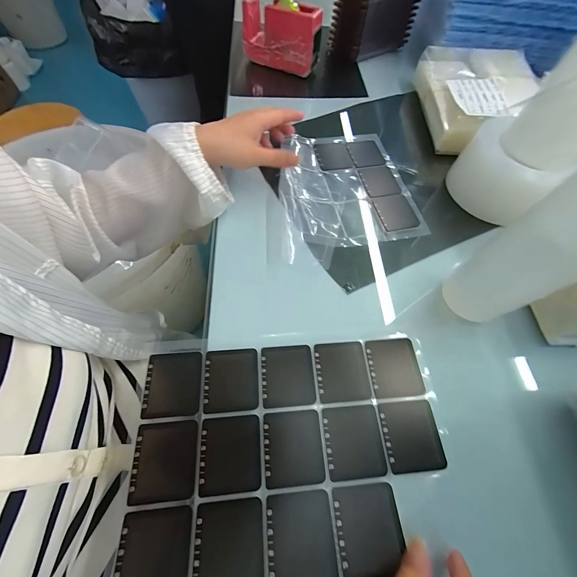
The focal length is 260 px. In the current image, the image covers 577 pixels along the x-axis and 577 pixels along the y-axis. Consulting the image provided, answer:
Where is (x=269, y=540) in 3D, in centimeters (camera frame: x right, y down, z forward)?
(-1.4, 18.8, 19.6)

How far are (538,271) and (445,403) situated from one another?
226 mm

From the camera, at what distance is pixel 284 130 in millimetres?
389

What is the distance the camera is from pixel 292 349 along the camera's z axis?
0.264 m

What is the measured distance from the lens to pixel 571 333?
259mm

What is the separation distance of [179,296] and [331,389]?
0.610 meters

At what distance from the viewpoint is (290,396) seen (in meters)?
0.245

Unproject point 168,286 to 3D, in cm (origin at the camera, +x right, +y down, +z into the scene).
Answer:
(-30.7, -0.6, 67.3)

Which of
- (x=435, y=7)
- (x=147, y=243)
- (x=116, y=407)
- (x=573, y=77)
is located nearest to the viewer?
(x=573, y=77)

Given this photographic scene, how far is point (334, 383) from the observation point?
25.3cm

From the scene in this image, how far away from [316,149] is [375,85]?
11.68 inches

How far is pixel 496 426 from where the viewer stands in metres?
0.321

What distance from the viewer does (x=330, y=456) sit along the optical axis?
0.225 metres

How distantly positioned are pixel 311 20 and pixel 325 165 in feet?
0.801

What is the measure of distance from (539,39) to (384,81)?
0.250 metres

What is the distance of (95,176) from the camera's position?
0.310 m

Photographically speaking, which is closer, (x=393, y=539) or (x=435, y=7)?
(x=393, y=539)

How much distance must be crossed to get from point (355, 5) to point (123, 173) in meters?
0.493

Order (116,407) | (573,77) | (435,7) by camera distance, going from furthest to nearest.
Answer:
(435,7) > (116,407) > (573,77)

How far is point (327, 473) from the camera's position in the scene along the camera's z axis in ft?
0.718

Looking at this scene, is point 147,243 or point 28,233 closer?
point 28,233

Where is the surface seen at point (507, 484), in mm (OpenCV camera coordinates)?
(254, 227, 306)

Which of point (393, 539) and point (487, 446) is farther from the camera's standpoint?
point (487, 446)
